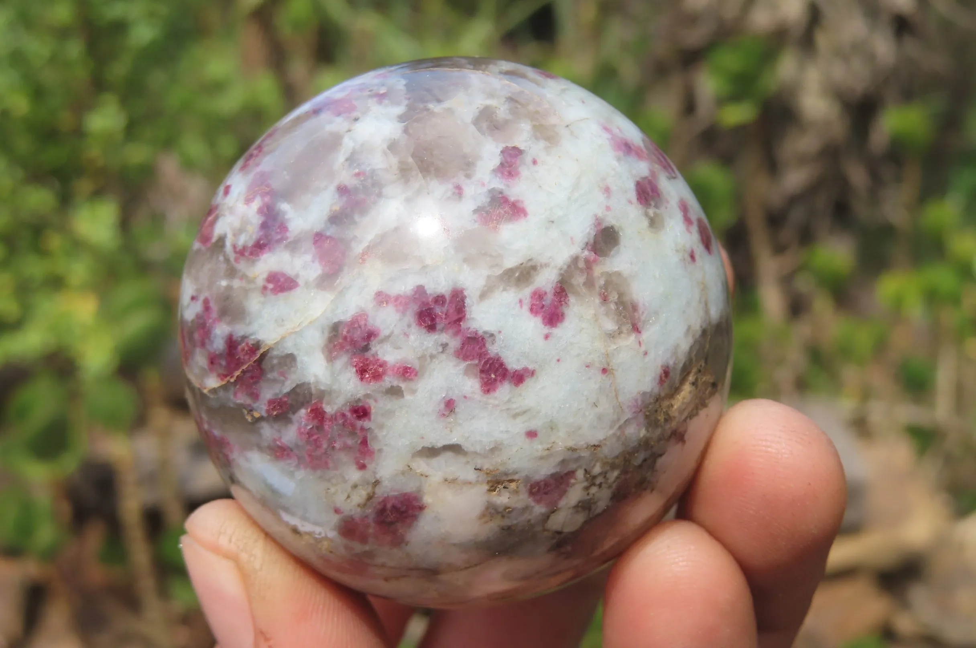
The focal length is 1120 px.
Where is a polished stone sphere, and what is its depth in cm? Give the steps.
Location: (457, 331)
Edges: (199, 237), (714, 424)
Size in pixels = √((714 − 199)² + (424 − 237)²) = 548 px
Real size ≈ 6.0 cm
Distance = focal length × real size ÷ size in pixels = 1120 × 6.0 ÷ 548 = 12.3 cm
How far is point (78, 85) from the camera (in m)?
0.18
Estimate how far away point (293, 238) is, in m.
0.12
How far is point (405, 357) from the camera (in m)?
0.12
